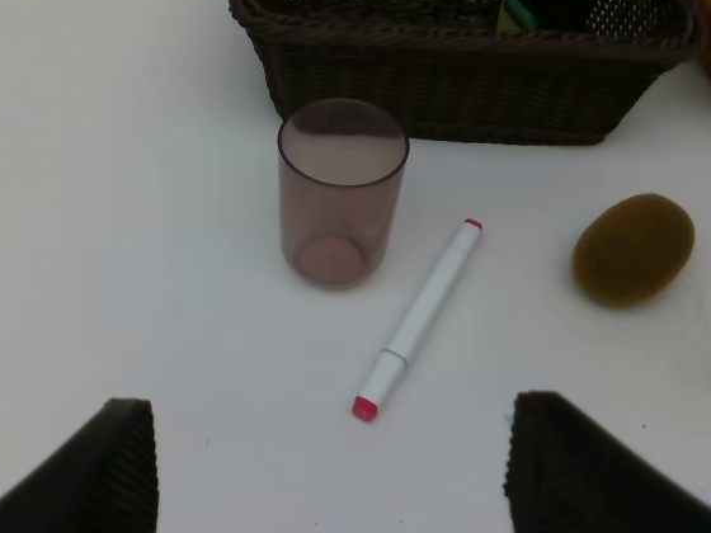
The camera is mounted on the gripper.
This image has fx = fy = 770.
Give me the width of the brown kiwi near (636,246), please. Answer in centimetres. That'd be about 7 centimetres.
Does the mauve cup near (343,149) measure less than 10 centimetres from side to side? yep
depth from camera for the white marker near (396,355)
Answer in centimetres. 44 centimetres.
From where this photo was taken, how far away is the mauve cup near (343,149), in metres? About 0.43 metres.
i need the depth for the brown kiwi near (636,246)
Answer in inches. It's 18 inches away.
